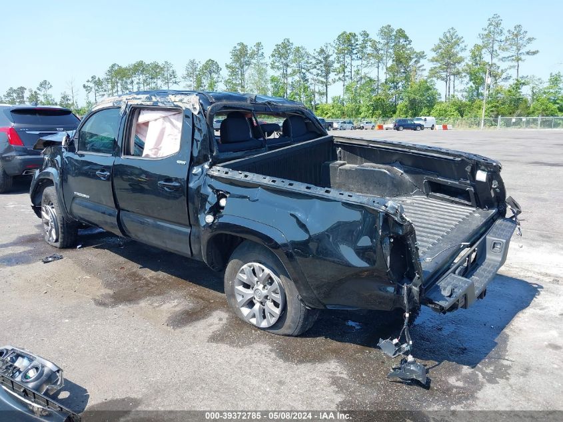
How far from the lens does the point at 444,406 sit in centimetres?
294

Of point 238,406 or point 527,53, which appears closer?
point 238,406

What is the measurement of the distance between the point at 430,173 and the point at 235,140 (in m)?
2.16

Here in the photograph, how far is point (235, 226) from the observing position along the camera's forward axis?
3.60 meters

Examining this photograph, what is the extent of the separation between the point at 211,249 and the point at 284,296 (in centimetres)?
78

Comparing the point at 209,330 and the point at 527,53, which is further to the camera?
the point at 527,53

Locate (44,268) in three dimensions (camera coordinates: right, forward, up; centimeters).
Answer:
(-277, 541, -67)

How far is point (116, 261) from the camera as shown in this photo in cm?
562

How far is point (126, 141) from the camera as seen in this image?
15.2 feet

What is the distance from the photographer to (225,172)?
3725 mm

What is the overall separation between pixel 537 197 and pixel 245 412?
8521 millimetres

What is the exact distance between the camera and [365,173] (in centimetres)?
533

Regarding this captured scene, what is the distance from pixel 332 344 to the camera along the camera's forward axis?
12.3 ft

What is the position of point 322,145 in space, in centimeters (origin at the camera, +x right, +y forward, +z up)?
(49, 559, 79)

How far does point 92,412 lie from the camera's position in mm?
2893

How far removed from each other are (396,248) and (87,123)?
3864mm

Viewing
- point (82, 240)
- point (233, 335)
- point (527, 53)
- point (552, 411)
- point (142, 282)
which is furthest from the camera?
point (527, 53)

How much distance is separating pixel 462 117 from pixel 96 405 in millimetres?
70519

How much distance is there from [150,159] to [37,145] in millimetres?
2540

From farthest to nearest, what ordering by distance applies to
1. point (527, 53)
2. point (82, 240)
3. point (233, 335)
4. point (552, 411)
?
point (527, 53), point (82, 240), point (233, 335), point (552, 411)

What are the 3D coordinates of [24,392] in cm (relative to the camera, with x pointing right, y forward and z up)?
(-127, 229, -90)

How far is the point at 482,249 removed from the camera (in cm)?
400

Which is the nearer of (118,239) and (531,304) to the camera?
(531,304)
